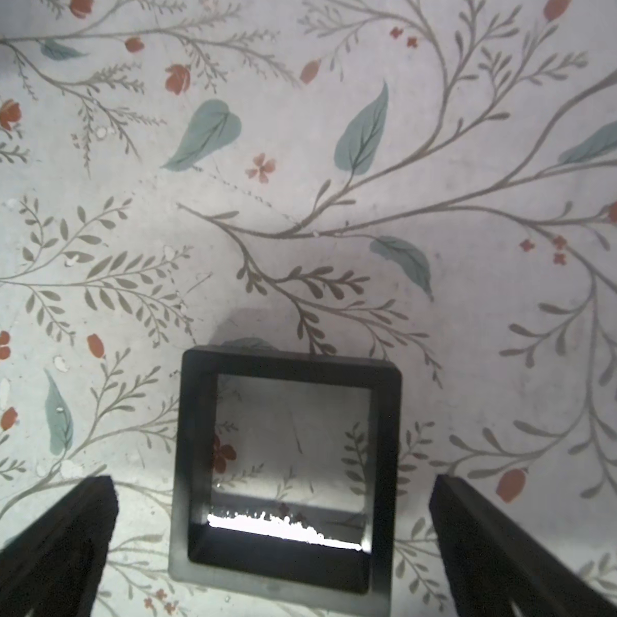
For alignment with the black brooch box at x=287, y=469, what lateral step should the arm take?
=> 0.005 metres right
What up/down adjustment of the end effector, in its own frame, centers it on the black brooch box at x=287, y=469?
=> 0.022 metres down
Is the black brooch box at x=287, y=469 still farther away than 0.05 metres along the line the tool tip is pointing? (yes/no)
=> no
